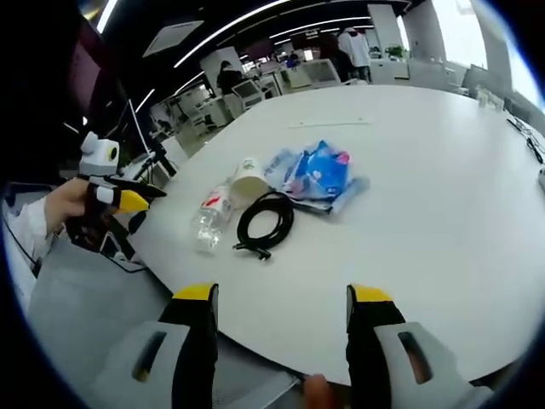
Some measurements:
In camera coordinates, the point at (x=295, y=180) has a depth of 0.291 metres.
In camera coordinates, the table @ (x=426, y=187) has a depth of 0.238 metres.
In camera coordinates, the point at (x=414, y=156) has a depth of 0.296 metres.
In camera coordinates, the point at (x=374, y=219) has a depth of 0.243 metres.
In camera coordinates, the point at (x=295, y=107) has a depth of 0.733 metres.
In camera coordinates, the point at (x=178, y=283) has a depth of 0.278 metres.
